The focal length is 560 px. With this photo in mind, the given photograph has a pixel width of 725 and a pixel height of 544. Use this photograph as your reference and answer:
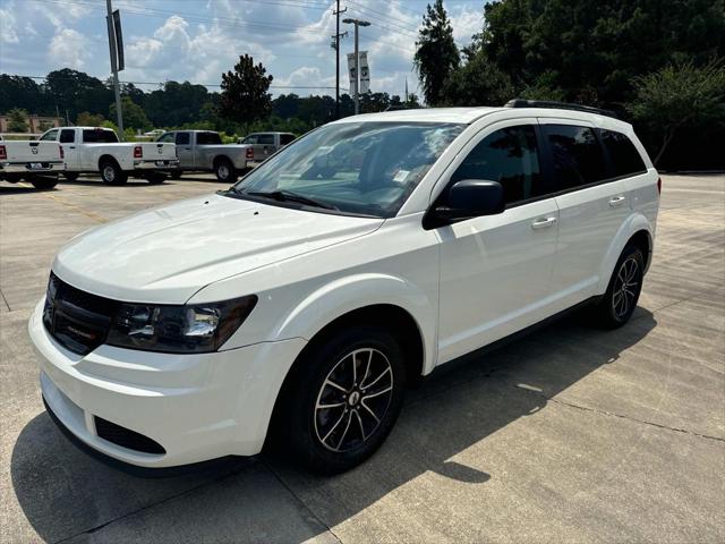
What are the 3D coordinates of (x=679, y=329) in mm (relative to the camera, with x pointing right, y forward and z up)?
(2848, 5000, -515)

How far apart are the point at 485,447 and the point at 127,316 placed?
1.98 meters

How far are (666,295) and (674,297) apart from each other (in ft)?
0.31

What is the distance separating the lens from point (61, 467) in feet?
9.16

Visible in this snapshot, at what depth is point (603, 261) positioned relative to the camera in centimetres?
433

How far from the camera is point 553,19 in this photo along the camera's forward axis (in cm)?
3762

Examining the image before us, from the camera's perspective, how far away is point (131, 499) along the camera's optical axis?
2.57 metres

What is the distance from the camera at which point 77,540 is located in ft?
7.59

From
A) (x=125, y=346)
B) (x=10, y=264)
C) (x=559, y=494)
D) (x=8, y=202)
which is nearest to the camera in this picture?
(x=125, y=346)

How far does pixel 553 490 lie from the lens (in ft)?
8.91

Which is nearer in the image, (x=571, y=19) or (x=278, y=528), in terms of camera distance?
(x=278, y=528)

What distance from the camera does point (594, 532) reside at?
2432mm

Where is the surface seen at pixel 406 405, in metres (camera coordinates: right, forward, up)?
(0.27, 3.50, -0.84)

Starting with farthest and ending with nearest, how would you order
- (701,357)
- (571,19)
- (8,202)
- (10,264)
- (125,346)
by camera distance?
(571,19) > (8,202) > (10,264) > (701,357) > (125,346)

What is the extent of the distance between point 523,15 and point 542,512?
154 feet

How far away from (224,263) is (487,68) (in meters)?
41.6

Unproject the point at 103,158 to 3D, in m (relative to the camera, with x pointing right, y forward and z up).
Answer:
(-8.59, 18.45, 3.78)

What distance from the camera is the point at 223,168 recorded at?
67.5ft

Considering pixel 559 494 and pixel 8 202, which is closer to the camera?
pixel 559 494

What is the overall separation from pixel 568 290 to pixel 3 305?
5.04 meters

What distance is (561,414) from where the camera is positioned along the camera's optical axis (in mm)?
3443

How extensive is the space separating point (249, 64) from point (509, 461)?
34.2 m
